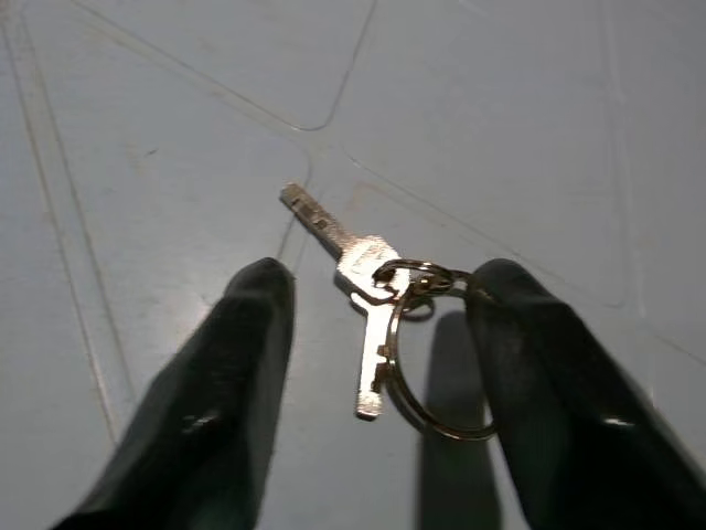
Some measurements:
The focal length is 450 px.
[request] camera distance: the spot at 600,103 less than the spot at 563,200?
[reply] No
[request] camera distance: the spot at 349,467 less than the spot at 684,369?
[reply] Yes
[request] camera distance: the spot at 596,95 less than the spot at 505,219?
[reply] No
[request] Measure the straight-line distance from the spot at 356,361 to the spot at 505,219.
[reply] 6.7 centimetres
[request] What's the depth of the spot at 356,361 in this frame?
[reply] 10.5 centimetres
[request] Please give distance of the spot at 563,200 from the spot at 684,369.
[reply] 6.2 centimetres
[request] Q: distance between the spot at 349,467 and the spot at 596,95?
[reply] 18.0 centimetres
